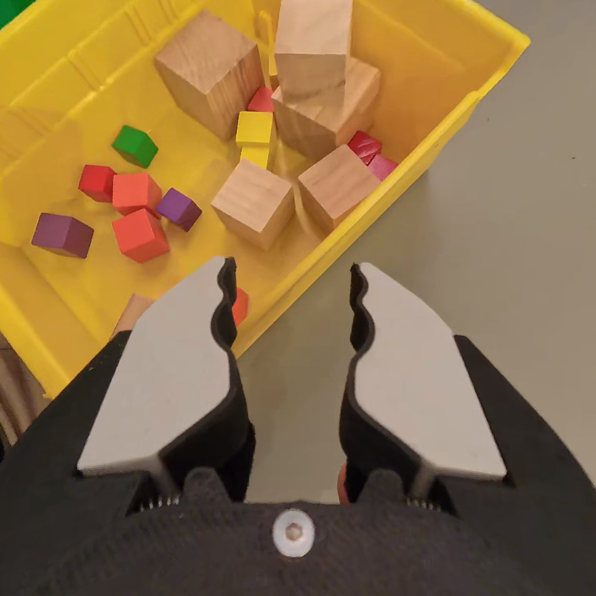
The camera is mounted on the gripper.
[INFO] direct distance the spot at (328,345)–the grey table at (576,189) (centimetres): 20.7
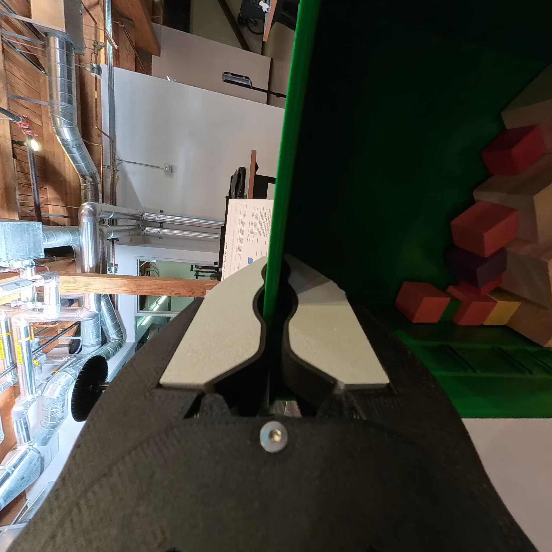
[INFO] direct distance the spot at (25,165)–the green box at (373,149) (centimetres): 425.8
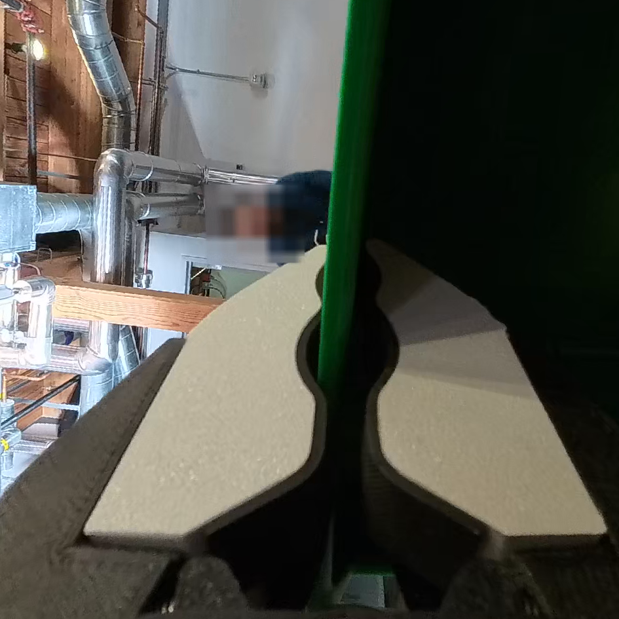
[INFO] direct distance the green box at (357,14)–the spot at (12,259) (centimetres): 285.3
